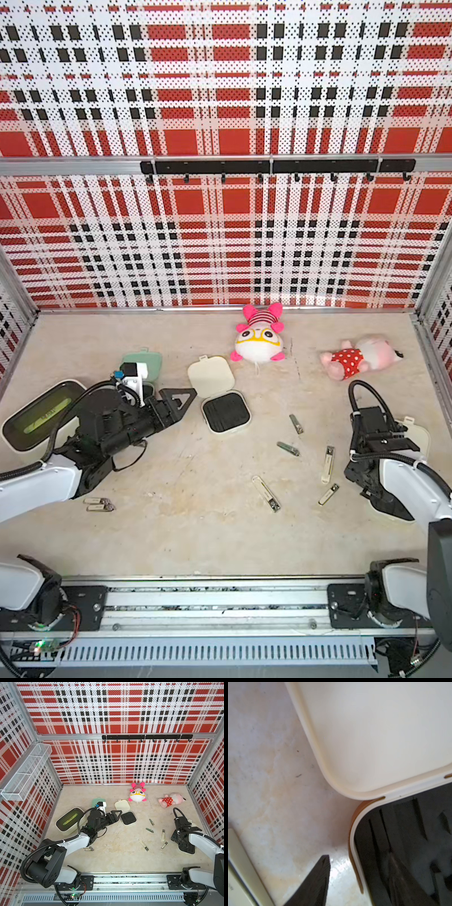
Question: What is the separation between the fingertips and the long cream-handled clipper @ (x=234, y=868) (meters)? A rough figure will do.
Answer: 0.10m

